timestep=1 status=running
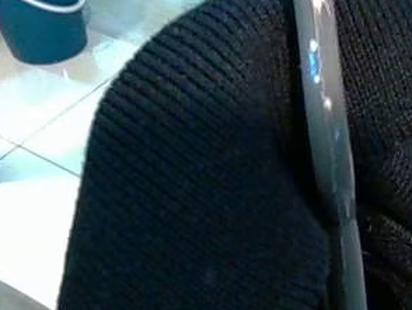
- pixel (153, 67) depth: 6.7 cm
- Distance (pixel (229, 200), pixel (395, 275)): 4.5 cm
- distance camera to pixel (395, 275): 9.3 cm
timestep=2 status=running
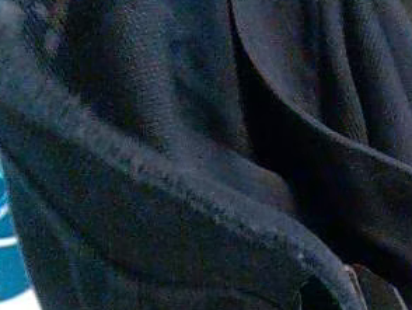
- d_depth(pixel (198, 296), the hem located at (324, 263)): 3.0 cm
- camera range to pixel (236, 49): 13.1 cm
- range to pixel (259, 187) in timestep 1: 6.5 cm
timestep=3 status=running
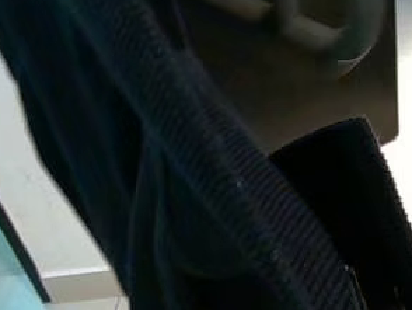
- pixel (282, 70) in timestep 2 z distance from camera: 13.3 cm
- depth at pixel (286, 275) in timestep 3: 7.3 cm
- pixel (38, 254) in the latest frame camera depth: 128.9 cm
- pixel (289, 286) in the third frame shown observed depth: 7.3 cm
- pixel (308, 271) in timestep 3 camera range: 7.4 cm
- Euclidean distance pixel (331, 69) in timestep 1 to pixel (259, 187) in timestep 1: 1.6 cm
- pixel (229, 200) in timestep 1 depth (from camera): 6.3 cm
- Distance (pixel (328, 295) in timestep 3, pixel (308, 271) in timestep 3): 0.4 cm
